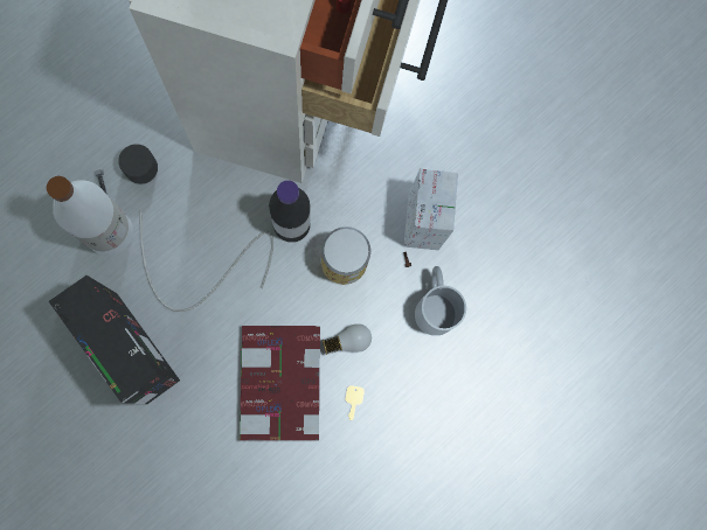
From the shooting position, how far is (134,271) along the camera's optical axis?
150.8 cm

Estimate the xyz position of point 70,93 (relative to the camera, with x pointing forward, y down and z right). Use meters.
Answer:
(1.548, -0.276, -0.456)

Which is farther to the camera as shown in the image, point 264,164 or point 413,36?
point 413,36

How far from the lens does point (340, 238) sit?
4.652 feet

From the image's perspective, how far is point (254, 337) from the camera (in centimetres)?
147.7

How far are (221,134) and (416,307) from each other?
405 mm

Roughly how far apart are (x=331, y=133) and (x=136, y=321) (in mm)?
433

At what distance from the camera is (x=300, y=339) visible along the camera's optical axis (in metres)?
1.48

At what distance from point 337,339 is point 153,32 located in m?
0.60

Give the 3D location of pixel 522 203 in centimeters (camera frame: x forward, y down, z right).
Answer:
(155.1, -10.1, 27.8)

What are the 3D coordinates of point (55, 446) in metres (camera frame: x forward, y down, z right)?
(1.462, 0.277, -0.454)

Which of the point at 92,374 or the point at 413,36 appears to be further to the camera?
the point at 413,36

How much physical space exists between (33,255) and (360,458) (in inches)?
23.75

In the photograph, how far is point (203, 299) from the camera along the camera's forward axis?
59.14 inches

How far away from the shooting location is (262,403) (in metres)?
1.46

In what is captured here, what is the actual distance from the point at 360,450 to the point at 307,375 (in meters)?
0.14

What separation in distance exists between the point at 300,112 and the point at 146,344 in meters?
0.43

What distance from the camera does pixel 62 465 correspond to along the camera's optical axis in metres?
1.46

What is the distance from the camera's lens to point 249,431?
145.5cm

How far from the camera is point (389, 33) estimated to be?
1285 mm
